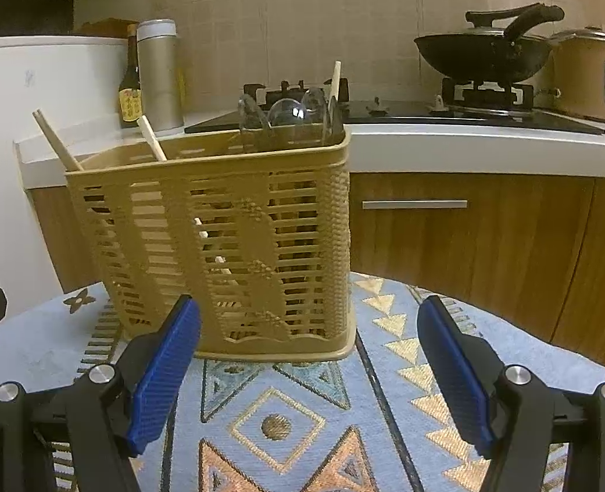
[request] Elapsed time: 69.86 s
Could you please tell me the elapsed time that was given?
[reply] 69.86 s
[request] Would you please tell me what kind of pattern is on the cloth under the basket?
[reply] The cloth has a geometric pattern that includes triangles, diamonds and stripes.
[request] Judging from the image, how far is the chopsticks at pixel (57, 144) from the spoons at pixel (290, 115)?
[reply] The estimated distance from the spoons at pixel (290, 115) to the chopsticks at pixel (57, 144) is 0.160 meters.
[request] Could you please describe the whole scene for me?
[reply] A slotted plastic basket holding utensils stands on a patterned cloth in a kitchen, with two gripper fingers in the foreground. Behind it is a counter with wooden cabinets, a gas stove with a dark pan on it, a bottle and a tall container.
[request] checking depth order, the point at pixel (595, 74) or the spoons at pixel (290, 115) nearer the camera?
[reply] In the depth comparison of the point at pixel (595, 74) and the spoons at pixel (290, 115), the closer one is the spoons.
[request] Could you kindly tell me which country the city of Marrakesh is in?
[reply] Marrakesh is in Morocco.
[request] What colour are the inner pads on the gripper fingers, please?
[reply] Blue
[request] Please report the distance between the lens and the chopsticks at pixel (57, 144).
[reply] The distance between the lens and the chopsticks at pixel (57, 144) is 0.185 meters.
